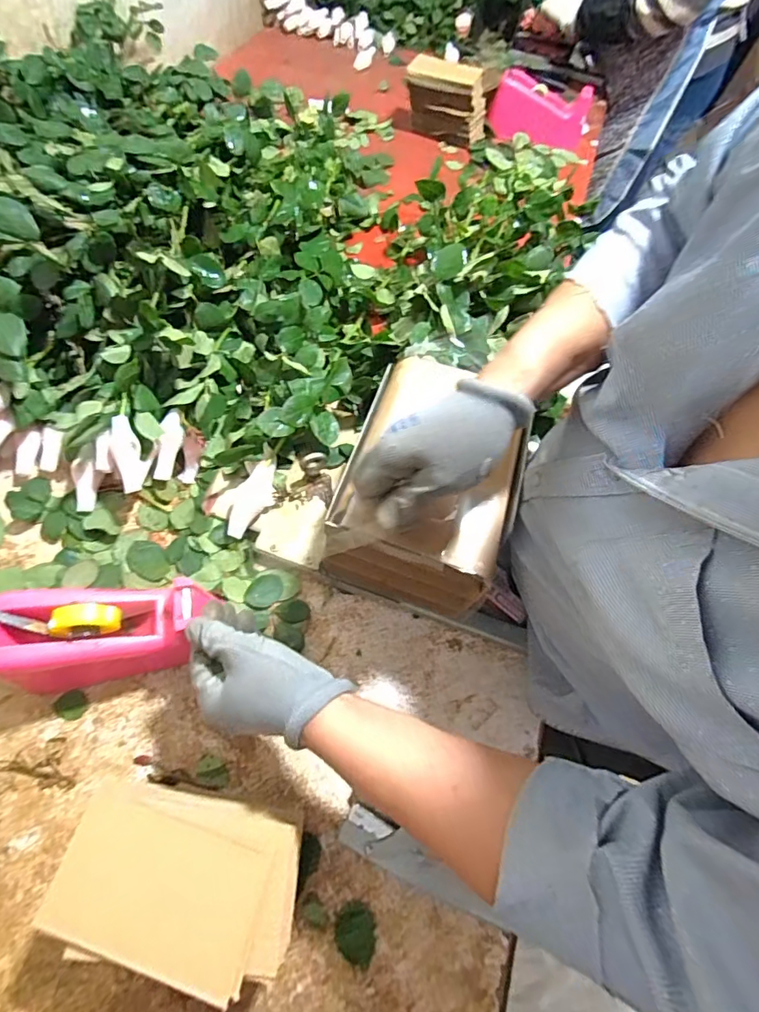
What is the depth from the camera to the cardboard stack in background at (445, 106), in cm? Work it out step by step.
Opposite edges: (445, 60), (445, 143)
Real size parallel to the image plane ≈ 17.2 cm
Apparent size = 143 − 60 = 83 px
Focal length ≈ 500 px
Depth = focal length × real size / apparent size = 500 × 17.2 / 83 = 103.6 cm
